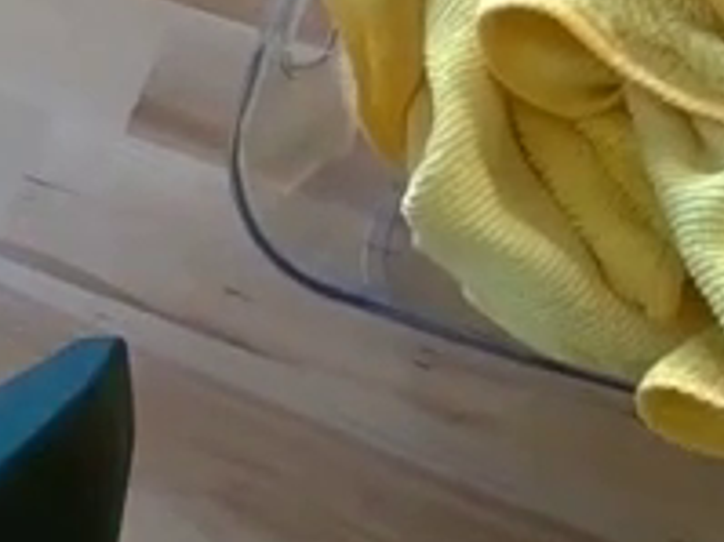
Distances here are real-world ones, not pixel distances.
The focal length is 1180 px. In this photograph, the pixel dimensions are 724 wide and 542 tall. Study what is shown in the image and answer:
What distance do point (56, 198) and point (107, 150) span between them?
0.066 ft

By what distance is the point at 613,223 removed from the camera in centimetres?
24.5

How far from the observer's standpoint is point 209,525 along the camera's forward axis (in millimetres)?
318

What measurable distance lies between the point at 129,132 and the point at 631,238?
16.6cm

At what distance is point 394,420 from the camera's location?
319 mm

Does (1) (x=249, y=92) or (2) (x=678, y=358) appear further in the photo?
(1) (x=249, y=92)

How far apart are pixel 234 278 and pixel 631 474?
0.391 feet

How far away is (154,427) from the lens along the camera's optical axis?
326 mm

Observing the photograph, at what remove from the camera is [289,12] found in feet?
1.15

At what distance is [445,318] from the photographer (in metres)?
0.32

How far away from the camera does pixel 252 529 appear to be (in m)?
0.32

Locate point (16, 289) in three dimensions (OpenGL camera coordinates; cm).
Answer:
(-10.0, -0.5, -34.0)

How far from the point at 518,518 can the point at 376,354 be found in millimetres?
57

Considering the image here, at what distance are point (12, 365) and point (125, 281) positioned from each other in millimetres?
39

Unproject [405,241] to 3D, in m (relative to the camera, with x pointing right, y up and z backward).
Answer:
(0.012, 0.009, -0.329)

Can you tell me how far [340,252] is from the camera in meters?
0.33

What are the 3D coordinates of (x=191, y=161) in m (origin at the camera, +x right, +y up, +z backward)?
(-0.050, 0.032, -0.344)

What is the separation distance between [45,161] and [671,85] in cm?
19.8

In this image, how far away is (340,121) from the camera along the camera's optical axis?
341 mm
